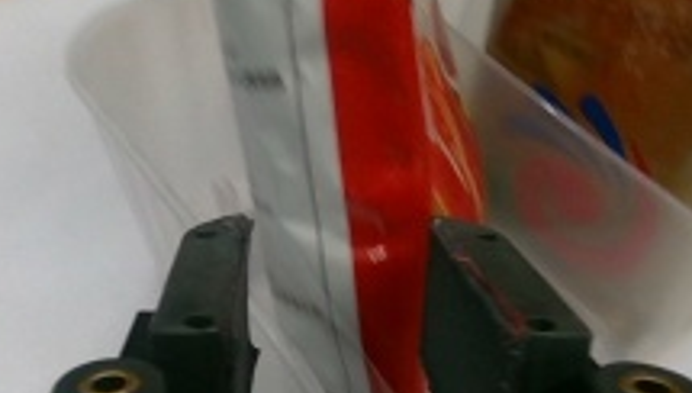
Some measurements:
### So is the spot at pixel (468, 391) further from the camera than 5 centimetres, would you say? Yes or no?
yes

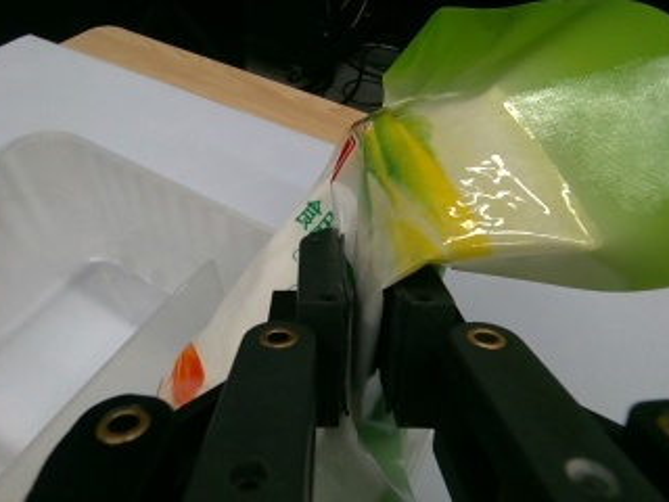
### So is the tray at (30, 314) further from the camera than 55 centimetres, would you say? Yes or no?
no

